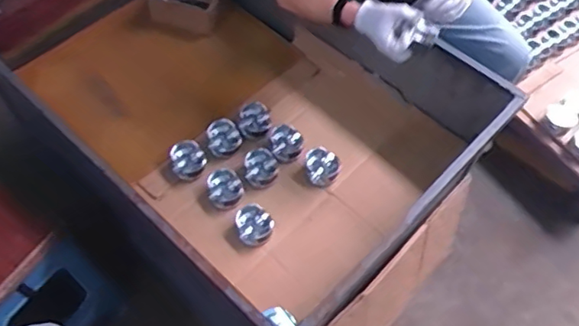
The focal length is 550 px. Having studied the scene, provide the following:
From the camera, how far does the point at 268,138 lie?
135.8cm

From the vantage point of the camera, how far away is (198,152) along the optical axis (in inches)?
50.93

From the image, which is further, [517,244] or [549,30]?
[549,30]

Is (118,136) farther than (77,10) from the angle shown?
No

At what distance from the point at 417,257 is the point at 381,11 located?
0.62 meters

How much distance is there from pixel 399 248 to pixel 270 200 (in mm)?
318

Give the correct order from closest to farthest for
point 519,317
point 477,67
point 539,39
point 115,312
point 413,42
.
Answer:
point 413,42 → point 477,67 → point 115,312 → point 519,317 → point 539,39

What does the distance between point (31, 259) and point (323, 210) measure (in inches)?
24.75

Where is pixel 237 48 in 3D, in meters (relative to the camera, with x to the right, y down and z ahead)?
(-0.144, -0.314, 1.523)

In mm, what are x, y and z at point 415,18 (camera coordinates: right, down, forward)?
(240, -276, 1060)

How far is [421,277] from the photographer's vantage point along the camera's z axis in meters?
1.54

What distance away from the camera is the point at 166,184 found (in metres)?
1.28

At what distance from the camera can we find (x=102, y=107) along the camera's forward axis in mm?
1302

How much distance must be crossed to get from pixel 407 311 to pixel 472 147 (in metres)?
0.66

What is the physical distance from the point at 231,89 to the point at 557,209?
1.06 metres

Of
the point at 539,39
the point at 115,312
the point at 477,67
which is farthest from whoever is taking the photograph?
the point at 539,39

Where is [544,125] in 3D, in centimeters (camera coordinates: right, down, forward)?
(79.7, -11.8, 173.4)

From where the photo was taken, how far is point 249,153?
1321 mm

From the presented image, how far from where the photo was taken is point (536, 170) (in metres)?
1.71

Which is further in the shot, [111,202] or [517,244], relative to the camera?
[517,244]

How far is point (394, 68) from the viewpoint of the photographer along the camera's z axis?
140.3 centimetres

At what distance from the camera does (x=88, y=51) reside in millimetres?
1242

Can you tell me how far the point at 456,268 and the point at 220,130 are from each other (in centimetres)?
83.6
